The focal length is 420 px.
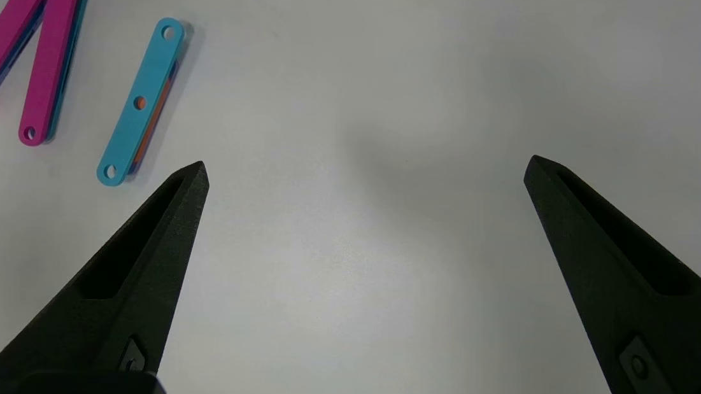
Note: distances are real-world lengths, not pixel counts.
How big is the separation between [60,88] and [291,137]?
175 millimetres

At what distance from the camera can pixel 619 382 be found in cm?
8.5

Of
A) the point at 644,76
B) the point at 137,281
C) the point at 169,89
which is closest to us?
the point at 137,281

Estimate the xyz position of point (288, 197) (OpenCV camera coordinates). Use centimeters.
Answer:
(-4.0, 0.0, 26.6)

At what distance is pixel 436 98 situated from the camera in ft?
0.836

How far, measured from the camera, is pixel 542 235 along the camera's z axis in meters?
0.246

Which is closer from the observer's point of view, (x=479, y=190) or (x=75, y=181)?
(x=479, y=190)

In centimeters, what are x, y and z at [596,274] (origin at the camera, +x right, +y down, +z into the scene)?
(5.3, 1.7, 9.1)

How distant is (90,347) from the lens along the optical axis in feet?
0.213

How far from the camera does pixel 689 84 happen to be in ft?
0.780

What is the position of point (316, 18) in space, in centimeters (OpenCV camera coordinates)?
(-2.2, -11.6, 26.5)

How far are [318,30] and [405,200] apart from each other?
122 mm

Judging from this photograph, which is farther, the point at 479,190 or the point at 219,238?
the point at 219,238

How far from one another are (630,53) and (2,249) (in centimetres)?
43.9

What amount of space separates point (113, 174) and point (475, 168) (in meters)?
0.238

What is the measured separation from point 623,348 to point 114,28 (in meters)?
0.333

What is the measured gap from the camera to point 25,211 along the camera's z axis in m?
0.292

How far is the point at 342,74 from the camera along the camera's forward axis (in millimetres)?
262

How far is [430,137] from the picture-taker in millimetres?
255

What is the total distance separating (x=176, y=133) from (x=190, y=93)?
2.9 centimetres

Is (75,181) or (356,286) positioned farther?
(75,181)

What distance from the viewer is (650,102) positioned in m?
0.240

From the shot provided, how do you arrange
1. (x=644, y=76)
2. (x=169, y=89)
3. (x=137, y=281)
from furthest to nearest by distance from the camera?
(x=169, y=89)
(x=644, y=76)
(x=137, y=281)
